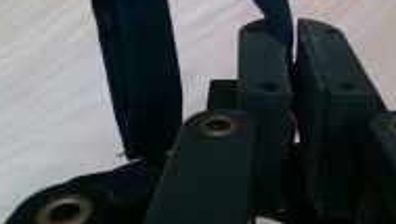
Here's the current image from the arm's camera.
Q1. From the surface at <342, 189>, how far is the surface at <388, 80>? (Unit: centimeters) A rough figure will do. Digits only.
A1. 19

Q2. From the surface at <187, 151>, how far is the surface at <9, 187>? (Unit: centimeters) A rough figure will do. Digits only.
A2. 17

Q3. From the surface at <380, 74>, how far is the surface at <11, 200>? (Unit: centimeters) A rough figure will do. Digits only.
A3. 20

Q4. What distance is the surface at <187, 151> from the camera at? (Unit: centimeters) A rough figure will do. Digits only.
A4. 7

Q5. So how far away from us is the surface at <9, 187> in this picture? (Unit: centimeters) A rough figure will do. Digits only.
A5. 22

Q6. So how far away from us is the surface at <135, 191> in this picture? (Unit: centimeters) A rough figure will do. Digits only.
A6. 8

